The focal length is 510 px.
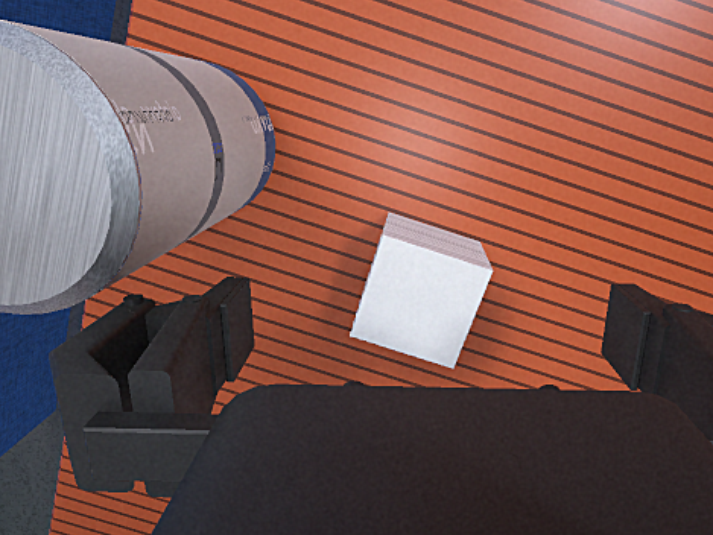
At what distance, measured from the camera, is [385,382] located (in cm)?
25.7

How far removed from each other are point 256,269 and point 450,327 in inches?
3.92

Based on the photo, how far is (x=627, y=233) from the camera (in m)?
0.221

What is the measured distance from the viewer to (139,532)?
0.304 meters

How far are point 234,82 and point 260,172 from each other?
3.5 centimetres

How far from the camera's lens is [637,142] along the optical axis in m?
0.209

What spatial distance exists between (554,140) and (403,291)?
9.3 centimetres

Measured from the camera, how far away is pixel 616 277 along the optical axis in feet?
0.747

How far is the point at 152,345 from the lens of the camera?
0.355 ft

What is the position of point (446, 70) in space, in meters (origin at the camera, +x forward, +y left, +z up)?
(0.210, -0.038, 0.082)

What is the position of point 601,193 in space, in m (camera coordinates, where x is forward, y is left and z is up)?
(0.217, -0.107, 0.032)

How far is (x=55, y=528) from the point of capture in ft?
1.015

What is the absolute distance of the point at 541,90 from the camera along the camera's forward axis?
0.208 m

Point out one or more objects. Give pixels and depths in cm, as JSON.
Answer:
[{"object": "block", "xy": [421, 291], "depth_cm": 19.4}, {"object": "can", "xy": [63, 158], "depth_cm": 11.2}]
